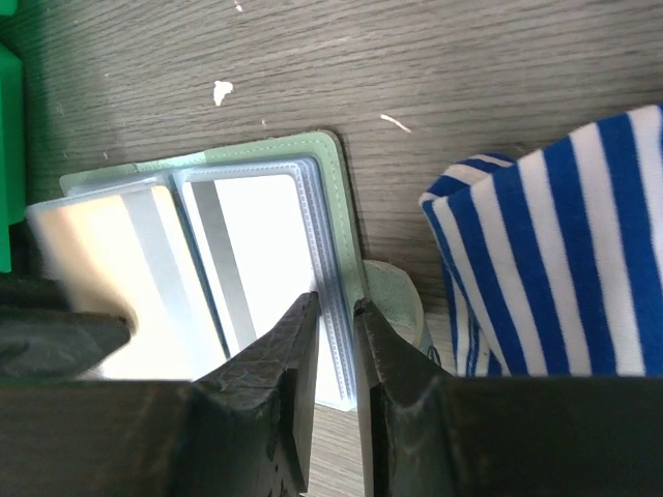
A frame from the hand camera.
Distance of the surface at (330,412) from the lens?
18.3 centimeters.
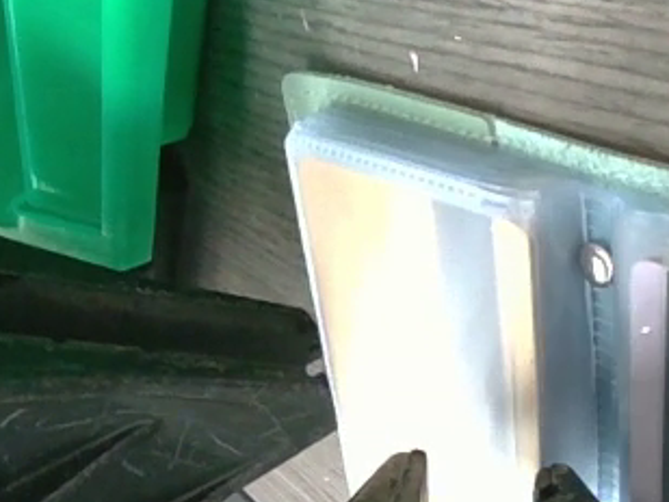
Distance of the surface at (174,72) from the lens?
21.7 centimeters.
